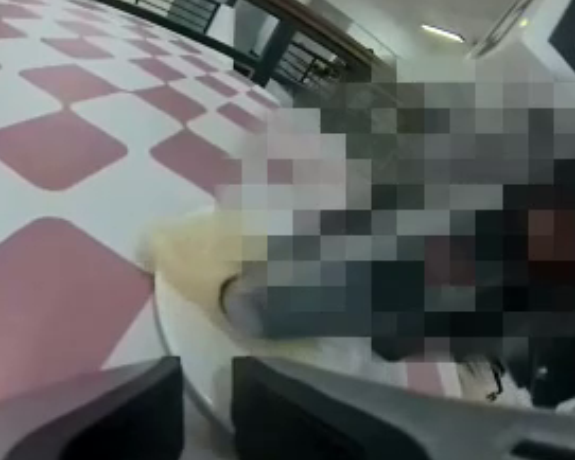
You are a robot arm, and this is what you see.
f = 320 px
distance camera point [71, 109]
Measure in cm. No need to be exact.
It's 19 cm away.
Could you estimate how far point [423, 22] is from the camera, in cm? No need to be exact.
The depth is 576 cm.
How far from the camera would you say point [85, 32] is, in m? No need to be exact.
It's 0.33 m away.
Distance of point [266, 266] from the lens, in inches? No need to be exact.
The depth is 5 in.
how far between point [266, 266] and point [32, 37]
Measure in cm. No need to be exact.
Somewhere around 36 cm.
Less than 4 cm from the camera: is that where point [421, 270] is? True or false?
false
